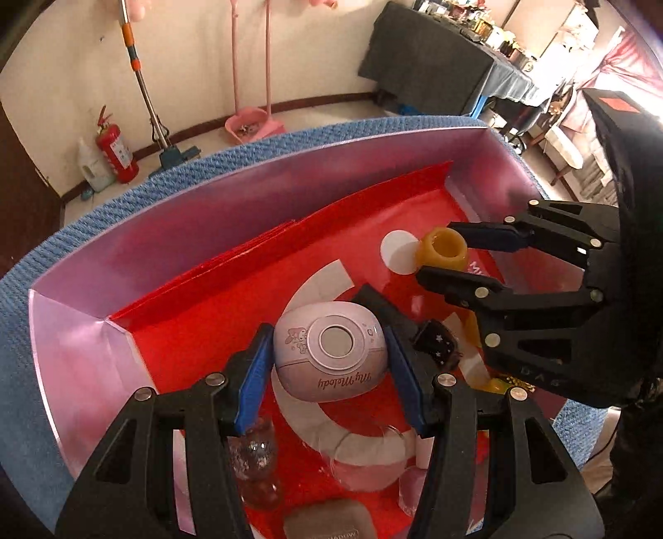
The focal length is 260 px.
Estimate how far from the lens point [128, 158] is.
816 mm
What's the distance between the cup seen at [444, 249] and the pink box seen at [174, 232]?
152 mm
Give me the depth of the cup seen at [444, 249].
153 mm
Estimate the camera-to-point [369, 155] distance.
127 mm
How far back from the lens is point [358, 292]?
142 mm
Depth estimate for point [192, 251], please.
112 mm
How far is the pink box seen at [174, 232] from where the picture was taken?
96 mm
